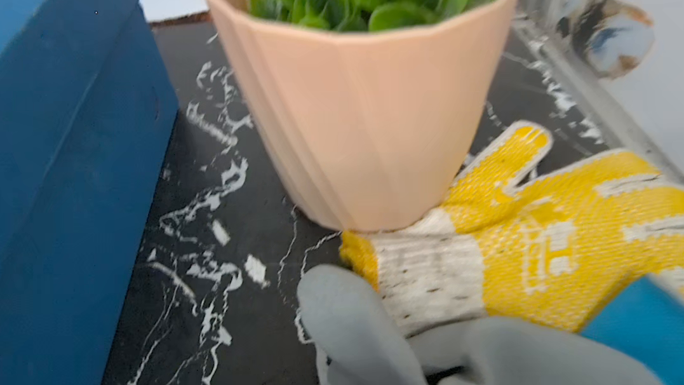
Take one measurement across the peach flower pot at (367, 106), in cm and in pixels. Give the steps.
True size ≈ 10.8 cm
Edge pixels: (228, 57), (489, 83)
Apparent size = √((489 - 228)² + (83 - 57)²) = 262 px
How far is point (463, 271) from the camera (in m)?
0.201
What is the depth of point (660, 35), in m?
0.335
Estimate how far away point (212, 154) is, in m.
0.285
